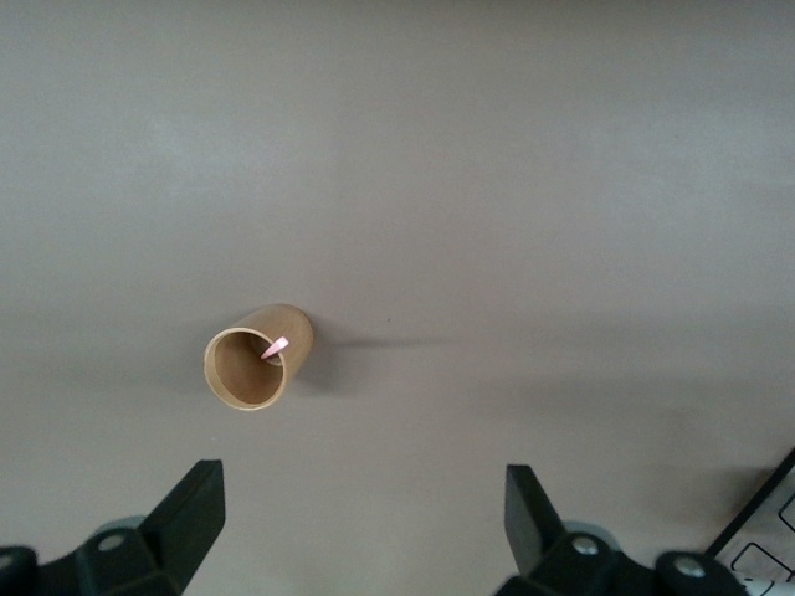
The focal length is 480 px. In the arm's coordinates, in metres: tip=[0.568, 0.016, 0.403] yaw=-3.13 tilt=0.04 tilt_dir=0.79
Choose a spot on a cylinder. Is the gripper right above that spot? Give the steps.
Cylinder: pixel (254, 359)
Spot straight below the gripper: (398, 300)
Error right in the picture ≈ -0.162 m
Error up in the picture ≈ -0.059 m
Picture right, in the arm's axes = (cos(yaw), sin(yaw)) = (cos(-3.13), sin(-3.13)) = (-1.000, -0.012)
Picture up, in the arm's axes = (-sin(yaw), cos(yaw)) = (0.012, -1.000)
Move = error right * picture right + error up * picture up = -0.162 * (-1.000, -0.012) + (-0.059) * (0.012, -1.000) = (0.161, 0.061) m
Target = tip + move = (0.568, 0.016) + (0.161, 0.061) = (0.729, 0.077) m
Distance to move = sqrt(0.161^2 + 0.061^2) = 0.172 m
Lined up (within 0.02 m)? 0.172 >= 0.02, so no
